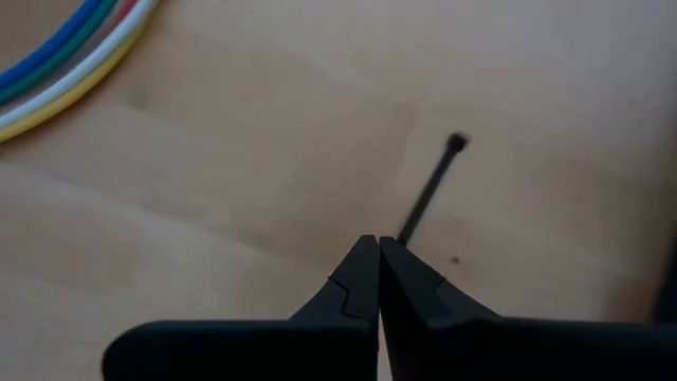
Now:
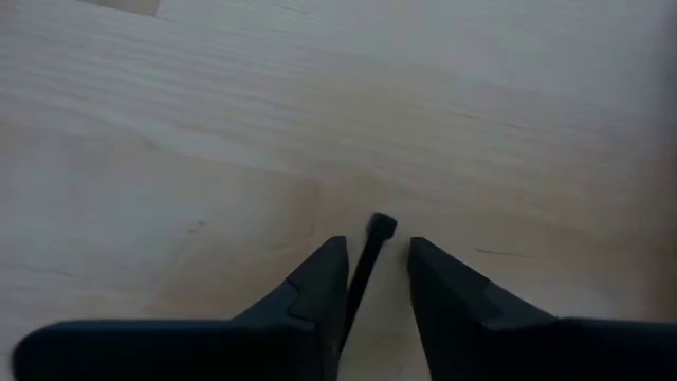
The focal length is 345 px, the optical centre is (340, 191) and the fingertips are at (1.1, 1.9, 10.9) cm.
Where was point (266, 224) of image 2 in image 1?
[370, 134]
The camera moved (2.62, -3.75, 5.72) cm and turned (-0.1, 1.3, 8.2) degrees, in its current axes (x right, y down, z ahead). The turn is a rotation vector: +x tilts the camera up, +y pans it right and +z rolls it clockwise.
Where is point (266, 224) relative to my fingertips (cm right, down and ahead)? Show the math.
Match in image 1: (370, 134)
Lens distortion: small
Without the rotation = (370, 134) rotated by (0.1, -1.3, -8.2) degrees = (354, 130)
Parallax in y = 130 - 224 = -94 px
Pixels from centre = 130 - 191 = -61 px
Depth = (focal length · move down - pixels from centre · move ahead) / parallax = (345 · (-3.75) - (-61) · 5.72) / (-94) = (-1293.75 - (-348.92)) / (-94) = -944.83 / (-94) = 10.1 cm
Right of the camera = (x - centre x) · depth / focal length = (266 - 340) · 10.1 / 345 = -2.2 cm
Down from the camera = (y - centre y) · depth / focal length = (224 - 191) · 10.1 / 345 = 1.0 cm
From the fingertips = (right, down, depth) - fingertips = (-2.2, 1.0, 10.1) - (1.1, 1.9, 10.9) = (-3.3, -0.9, -0.8) cm
Between the fingers? maybe
